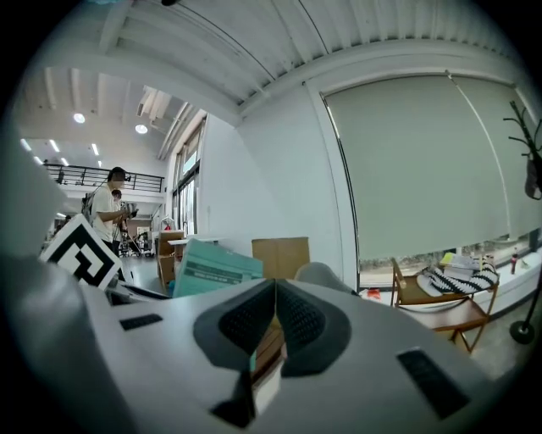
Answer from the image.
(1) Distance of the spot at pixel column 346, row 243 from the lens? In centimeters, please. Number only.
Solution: 85.5
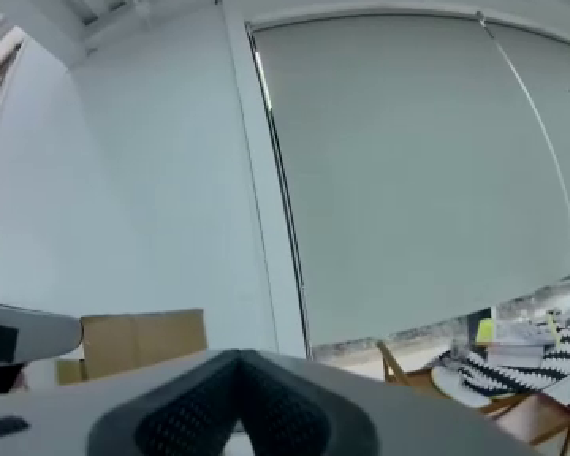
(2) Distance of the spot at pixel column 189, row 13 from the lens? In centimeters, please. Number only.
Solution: 109.3
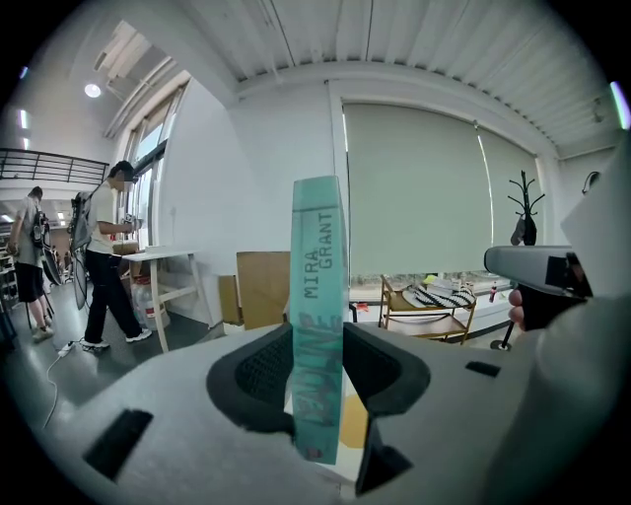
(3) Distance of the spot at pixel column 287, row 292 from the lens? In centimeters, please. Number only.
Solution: 121.5
